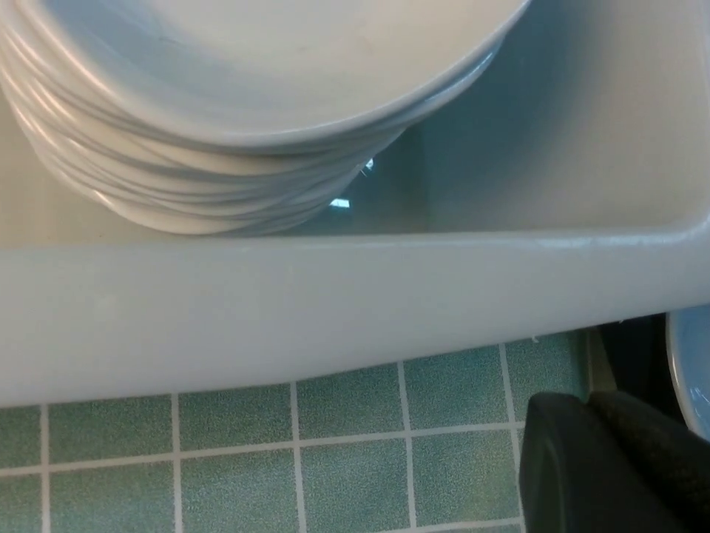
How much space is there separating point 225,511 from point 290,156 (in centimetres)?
16.6

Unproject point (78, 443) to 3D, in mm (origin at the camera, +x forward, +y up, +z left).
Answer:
(252, -68, 106)

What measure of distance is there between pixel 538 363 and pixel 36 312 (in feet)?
0.77

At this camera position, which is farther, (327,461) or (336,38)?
(327,461)

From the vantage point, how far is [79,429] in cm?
25.3

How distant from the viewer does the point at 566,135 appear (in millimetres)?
223

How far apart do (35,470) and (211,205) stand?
135mm

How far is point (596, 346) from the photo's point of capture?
1.040ft

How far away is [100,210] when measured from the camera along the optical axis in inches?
10.34

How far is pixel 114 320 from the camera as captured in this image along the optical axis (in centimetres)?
12.6

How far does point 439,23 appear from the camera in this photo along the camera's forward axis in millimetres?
151

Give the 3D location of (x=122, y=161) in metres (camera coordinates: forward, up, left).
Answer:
(0.158, 0.025, 0.056)

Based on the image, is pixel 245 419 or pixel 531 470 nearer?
pixel 531 470

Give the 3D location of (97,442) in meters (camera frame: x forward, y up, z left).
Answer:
(0.254, -0.068, 0.100)

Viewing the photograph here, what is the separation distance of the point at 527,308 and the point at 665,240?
1.62 inches

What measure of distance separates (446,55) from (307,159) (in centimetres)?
3.9

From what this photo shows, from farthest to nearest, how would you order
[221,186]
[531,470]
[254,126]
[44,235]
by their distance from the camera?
1. [44,235]
2. [221,186]
3. [254,126]
4. [531,470]

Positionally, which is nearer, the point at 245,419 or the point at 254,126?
the point at 254,126

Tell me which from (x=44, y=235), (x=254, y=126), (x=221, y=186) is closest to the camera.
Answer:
(x=254, y=126)

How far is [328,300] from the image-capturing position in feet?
0.45

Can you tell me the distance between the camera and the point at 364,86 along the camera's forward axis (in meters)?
0.15

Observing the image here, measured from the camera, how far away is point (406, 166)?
1.000ft

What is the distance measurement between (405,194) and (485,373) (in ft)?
0.29
